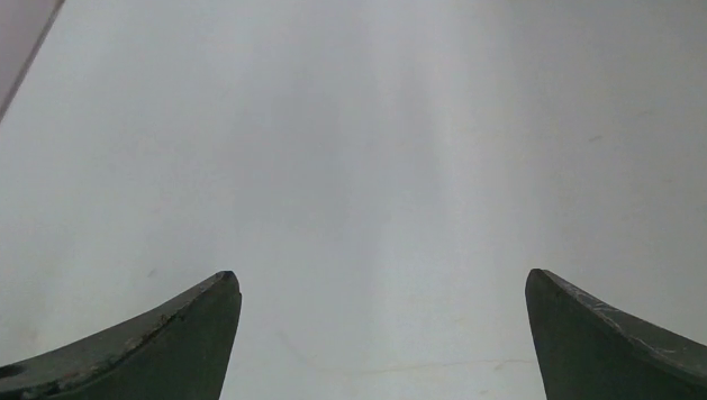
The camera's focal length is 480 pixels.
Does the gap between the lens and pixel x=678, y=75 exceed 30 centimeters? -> Yes
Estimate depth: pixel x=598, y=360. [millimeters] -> About 94 millimeters
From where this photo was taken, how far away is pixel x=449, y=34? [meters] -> About 0.464 meters
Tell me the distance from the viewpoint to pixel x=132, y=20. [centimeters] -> About 47.0 centimeters
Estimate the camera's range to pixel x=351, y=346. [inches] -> About 11.7 inches
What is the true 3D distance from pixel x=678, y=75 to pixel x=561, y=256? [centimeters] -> About 24.8 centimeters
